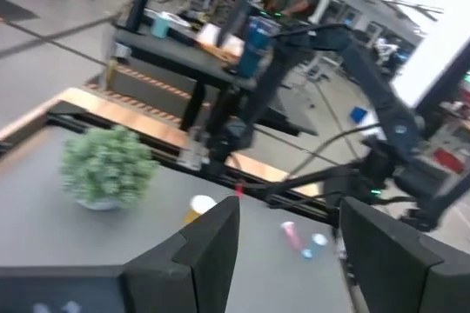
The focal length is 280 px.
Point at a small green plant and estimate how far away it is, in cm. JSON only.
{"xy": [109, 166], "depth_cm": 42.5}
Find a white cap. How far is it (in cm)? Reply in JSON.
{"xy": [204, 201], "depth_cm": 54.5}
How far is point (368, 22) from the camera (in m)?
4.572
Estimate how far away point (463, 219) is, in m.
3.562
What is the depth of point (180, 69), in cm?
86.7
